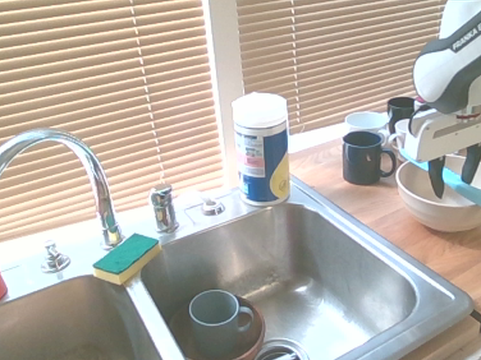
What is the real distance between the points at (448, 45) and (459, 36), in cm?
2.2
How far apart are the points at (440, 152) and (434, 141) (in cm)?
3.0
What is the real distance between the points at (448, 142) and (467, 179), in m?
0.13
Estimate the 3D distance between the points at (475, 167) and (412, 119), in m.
0.19
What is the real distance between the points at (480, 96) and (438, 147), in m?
0.18
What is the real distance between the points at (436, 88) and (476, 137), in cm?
24.2
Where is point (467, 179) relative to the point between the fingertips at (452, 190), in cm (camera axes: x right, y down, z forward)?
3.0, -2.0, 0.6
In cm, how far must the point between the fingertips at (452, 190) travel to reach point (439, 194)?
4.3
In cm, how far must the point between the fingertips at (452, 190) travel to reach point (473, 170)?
5.2
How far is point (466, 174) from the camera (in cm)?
90.2
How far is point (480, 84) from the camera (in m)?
0.63
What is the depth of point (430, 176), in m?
0.86
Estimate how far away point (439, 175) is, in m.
0.85
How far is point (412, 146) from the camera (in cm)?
79.5
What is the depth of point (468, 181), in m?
0.90
